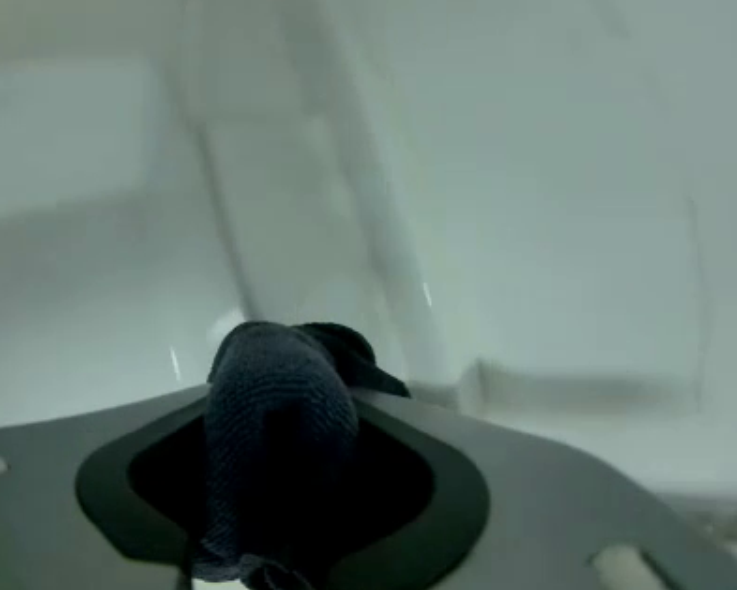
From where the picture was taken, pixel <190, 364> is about 0.14 m away.
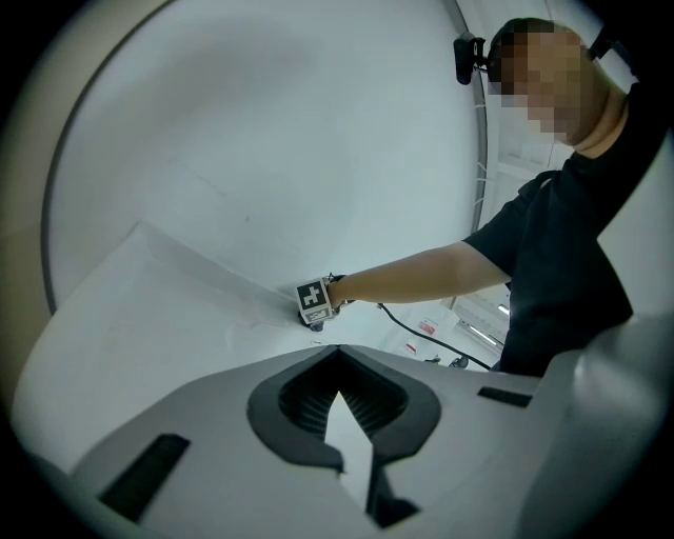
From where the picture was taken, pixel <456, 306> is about 5.11 m away.
